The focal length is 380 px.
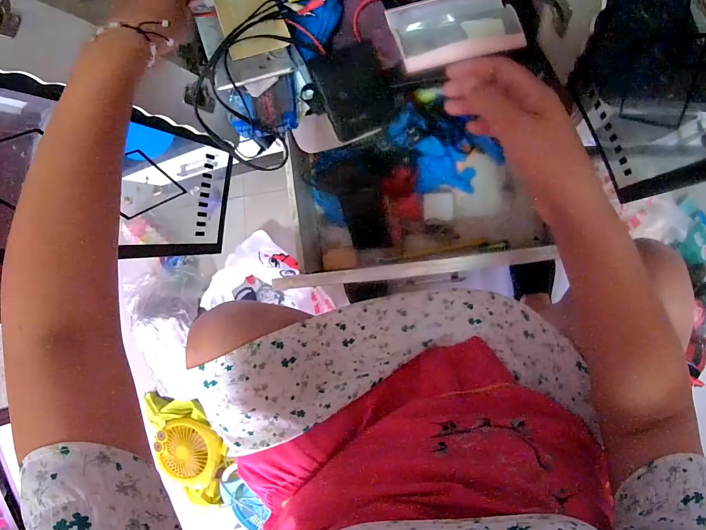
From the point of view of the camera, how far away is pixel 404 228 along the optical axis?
0.613 metres

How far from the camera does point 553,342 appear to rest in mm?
345

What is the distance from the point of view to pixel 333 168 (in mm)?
604

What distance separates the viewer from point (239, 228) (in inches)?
33.90

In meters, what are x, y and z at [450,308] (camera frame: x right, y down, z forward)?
(0.125, 0.056, 0.471)

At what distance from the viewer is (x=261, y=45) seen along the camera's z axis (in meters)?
0.383

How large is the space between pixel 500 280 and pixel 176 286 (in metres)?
0.687

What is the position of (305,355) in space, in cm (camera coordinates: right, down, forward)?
(-5.0, 9.7, 39.5)

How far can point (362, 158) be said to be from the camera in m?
0.576

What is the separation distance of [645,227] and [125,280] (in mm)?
1154

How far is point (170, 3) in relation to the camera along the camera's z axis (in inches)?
14.10

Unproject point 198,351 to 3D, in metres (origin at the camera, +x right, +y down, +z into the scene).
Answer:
(-0.155, 0.088, 0.352)

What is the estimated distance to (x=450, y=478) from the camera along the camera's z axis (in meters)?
0.268

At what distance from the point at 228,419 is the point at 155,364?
0.570m

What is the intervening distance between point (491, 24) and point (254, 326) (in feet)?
1.488

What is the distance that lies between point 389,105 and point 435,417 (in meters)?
0.373

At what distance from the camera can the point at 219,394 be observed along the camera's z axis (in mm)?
347
